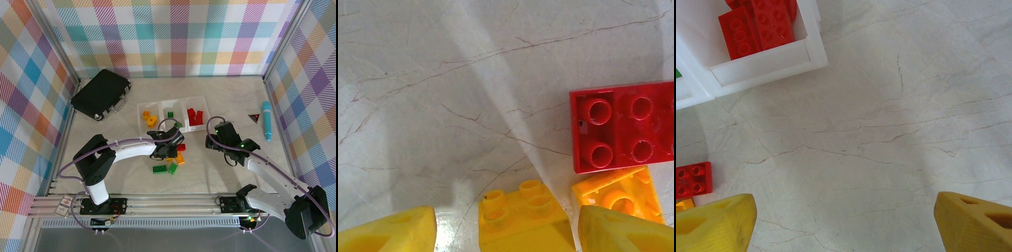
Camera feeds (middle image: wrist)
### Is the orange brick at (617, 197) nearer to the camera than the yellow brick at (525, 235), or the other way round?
yellow brick

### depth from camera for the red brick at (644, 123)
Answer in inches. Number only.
3.7

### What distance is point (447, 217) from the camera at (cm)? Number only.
11.4

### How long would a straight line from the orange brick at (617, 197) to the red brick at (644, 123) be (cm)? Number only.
3.4

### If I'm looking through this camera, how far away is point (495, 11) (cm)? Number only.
10.3

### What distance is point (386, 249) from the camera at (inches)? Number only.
2.5

